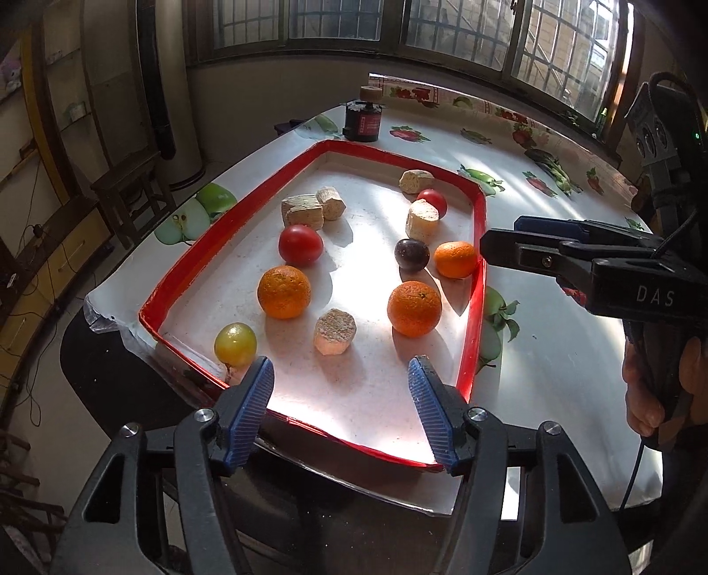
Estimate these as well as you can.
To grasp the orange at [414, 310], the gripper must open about 1.4 inches.
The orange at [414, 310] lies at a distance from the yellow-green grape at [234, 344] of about 4.3 inches.
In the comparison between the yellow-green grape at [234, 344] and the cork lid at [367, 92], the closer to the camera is the yellow-green grape.
